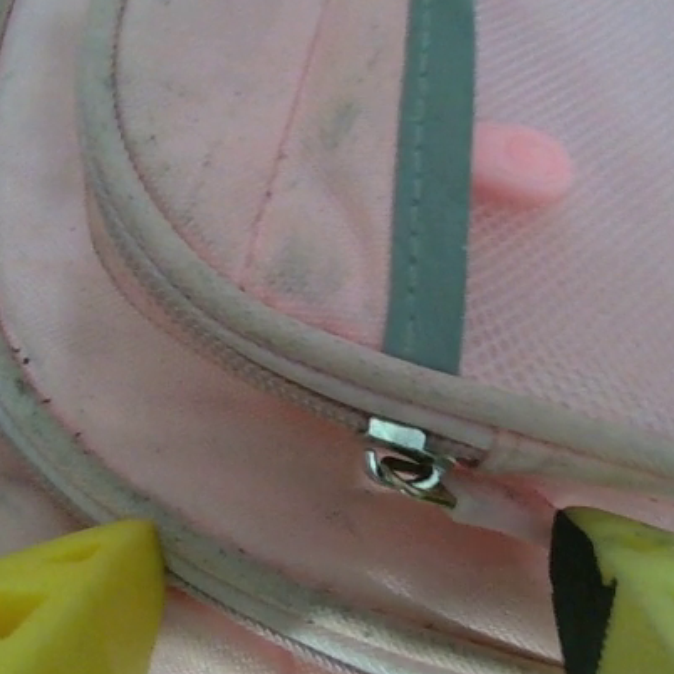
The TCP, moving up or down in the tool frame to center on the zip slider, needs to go 0.013 m up.
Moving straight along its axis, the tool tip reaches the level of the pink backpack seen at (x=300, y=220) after 0.017 m.
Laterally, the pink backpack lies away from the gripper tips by 0.008 m left.
